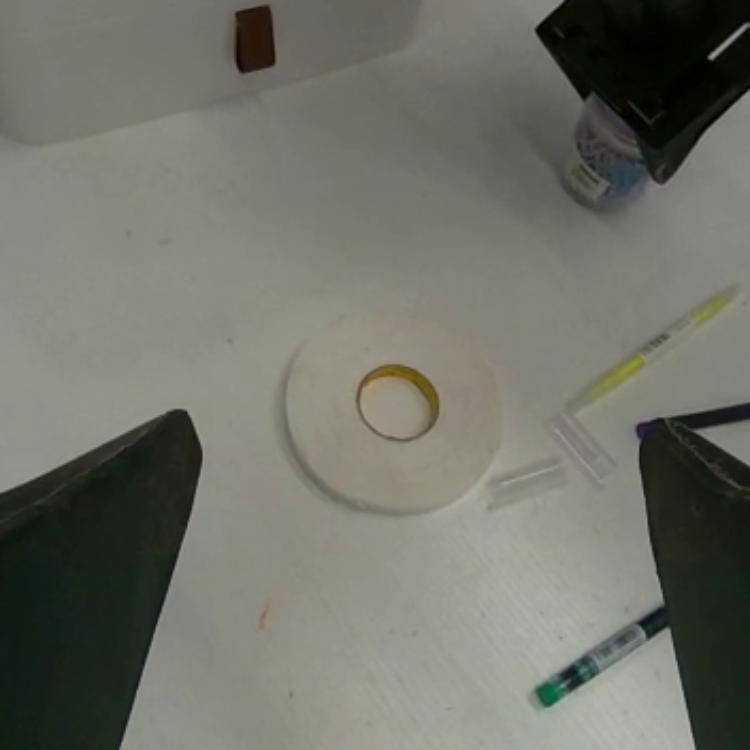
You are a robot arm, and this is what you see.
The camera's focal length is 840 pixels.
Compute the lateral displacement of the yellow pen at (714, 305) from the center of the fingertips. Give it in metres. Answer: 0.166m to the right
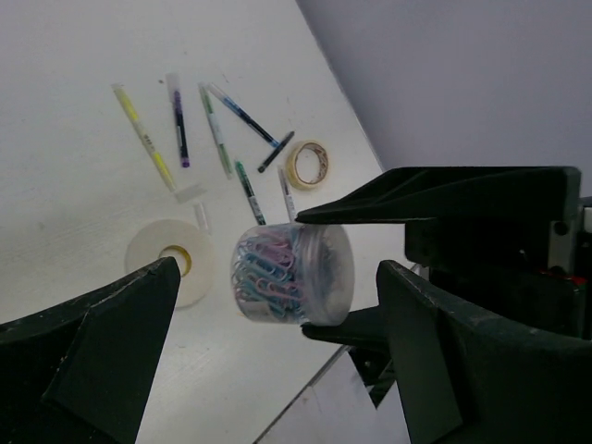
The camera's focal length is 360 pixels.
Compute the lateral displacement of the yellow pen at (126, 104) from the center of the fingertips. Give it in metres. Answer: 0.208m to the left
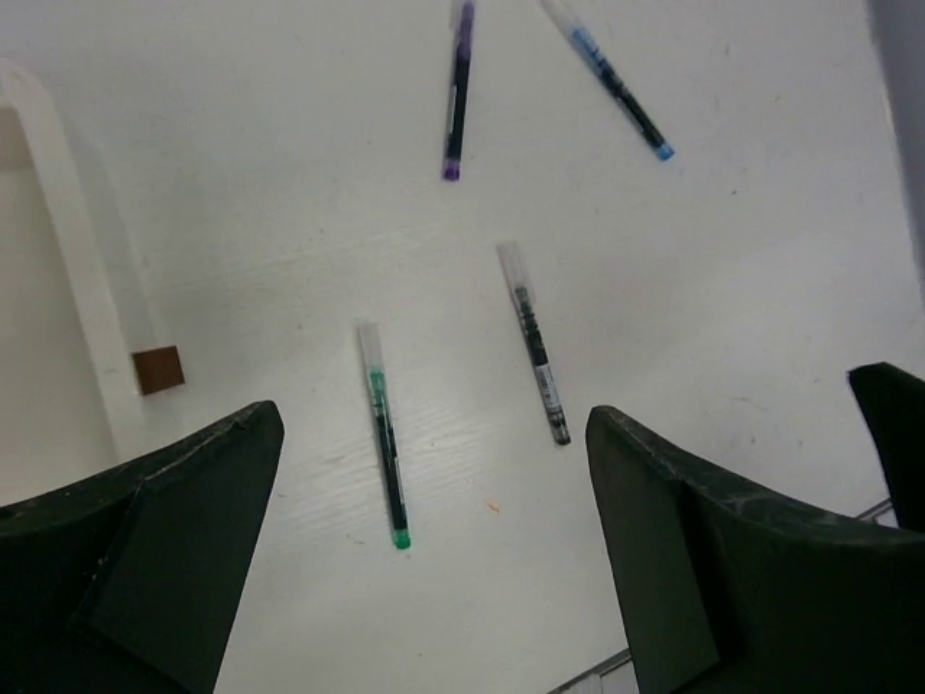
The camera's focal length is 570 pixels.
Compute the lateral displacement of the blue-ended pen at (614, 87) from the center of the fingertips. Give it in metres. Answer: 0.118m to the right
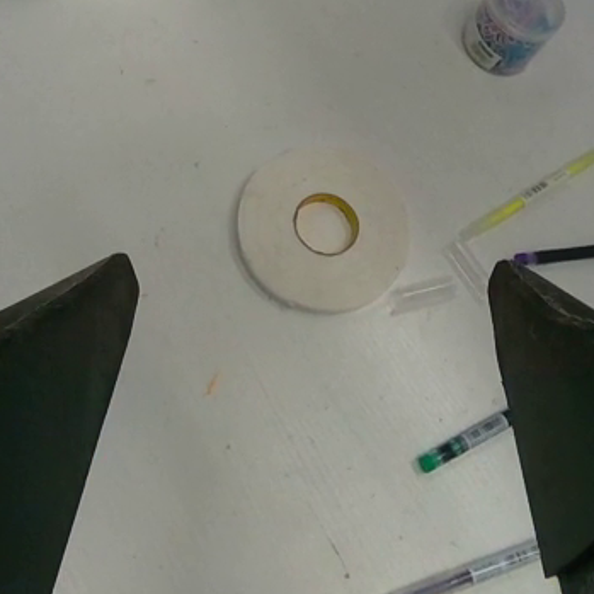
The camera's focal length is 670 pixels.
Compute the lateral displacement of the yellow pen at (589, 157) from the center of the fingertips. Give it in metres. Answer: 0.196m to the right
